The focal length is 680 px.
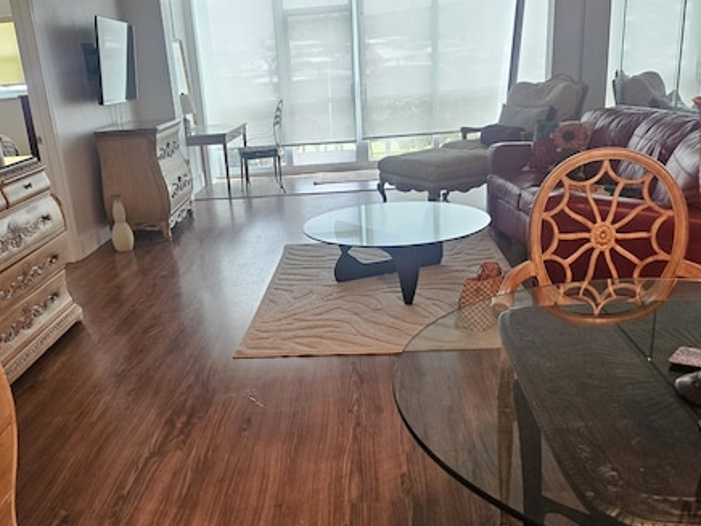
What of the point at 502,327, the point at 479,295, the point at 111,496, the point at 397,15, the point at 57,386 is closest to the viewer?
the point at 502,327

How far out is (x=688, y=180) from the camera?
318 centimetres

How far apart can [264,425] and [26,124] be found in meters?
5.36

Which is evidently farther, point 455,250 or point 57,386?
point 455,250

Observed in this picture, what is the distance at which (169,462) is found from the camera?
227 cm

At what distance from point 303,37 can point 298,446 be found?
7.01 m

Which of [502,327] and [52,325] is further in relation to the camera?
[52,325]

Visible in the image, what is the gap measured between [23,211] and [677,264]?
272cm

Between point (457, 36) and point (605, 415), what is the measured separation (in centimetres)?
777

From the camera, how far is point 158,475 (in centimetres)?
220

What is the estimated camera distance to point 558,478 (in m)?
1.14

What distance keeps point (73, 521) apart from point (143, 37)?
576 centimetres

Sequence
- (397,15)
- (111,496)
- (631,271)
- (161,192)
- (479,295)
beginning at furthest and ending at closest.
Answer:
(397,15) → (161,192) → (631,271) → (479,295) → (111,496)

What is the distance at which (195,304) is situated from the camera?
12.8ft

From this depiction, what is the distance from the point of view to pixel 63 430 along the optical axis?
252 cm

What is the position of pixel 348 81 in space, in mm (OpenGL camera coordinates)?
(-44, 2229, -8567)

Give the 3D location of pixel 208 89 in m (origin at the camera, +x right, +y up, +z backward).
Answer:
(-1.79, 2.17, -8.58)

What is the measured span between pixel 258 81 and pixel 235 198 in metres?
2.09

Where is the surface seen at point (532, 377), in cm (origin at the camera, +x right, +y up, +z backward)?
(39, -25, -147)

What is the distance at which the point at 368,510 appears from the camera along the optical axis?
1.97 m

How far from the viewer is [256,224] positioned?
19.5 ft

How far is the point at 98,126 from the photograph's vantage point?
567cm
